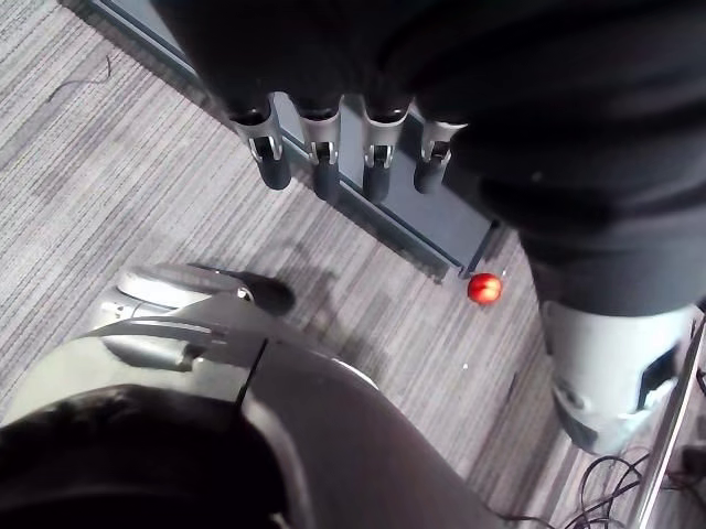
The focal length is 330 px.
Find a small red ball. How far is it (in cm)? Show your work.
Location: (483, 285)
Edge pixels: (468, 288), (501, 288)
Size in the image = 501 − 468 = 33 px
True size ≈ 6.2 cm
Depth = focal length × true size ÷ size in the image = 330 × 6.2 ÷ 33 = 62.0 cm
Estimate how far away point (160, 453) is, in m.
0.10
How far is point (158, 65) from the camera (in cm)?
53.7
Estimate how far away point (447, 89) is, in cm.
6.0
